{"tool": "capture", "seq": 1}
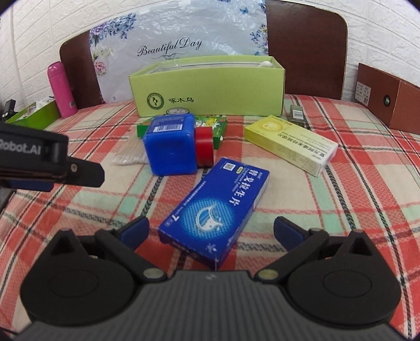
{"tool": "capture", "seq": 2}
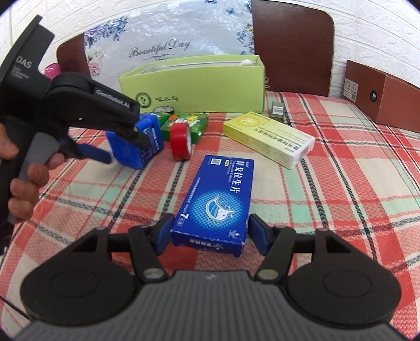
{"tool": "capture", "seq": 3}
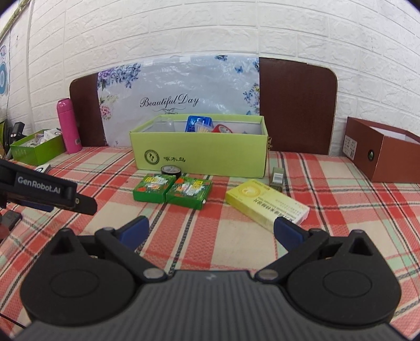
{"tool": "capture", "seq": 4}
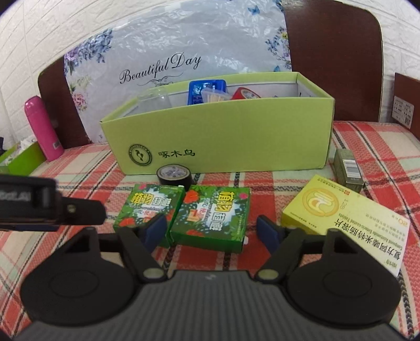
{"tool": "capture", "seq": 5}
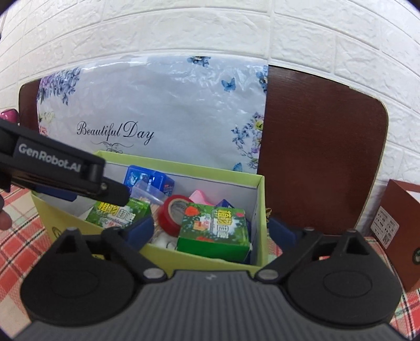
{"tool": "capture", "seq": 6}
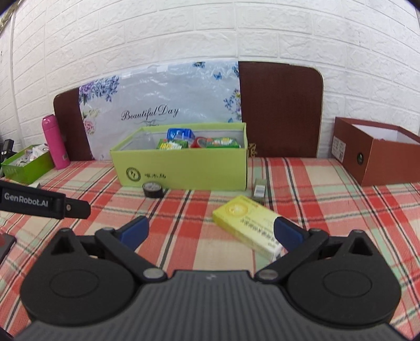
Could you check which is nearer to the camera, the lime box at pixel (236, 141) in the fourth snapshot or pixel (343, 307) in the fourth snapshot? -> That would be pixel (343, 307) in the fourth snapshot.
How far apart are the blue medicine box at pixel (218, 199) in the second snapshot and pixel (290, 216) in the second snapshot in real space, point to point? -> Roughly 3.2 inches in a straight line.
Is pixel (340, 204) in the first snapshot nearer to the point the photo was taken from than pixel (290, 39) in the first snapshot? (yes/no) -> yes
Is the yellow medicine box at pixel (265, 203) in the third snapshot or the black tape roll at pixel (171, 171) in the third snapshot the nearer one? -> The closer one is the yellow medicine box.
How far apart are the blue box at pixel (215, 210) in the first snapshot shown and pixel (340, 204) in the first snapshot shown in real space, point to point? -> Roughly 5.2 inches in a straight line.
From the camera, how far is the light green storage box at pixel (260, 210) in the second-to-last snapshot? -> Approximately 7.7 inches.
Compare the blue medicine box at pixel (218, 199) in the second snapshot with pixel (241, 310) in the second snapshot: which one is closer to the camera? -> Pixel (241, 310) in the second snapshot is closer to the camera.
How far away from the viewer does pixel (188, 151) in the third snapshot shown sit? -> 14.6 inches from the camera.
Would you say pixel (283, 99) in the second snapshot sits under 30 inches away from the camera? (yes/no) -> yes
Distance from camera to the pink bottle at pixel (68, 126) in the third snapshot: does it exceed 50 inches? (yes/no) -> no
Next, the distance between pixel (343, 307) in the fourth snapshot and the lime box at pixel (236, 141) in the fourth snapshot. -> ~7.3 inches
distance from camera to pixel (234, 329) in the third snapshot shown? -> The depth is 1.4 inches.
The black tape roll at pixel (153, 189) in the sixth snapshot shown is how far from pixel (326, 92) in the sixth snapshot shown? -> I'd say 18.9 inches.
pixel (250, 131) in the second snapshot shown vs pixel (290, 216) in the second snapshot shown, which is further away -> That would be pixel (250, 131) in the second snapshot shown.
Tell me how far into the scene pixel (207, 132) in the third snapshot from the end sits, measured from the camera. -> Approximately 8.0 inches.
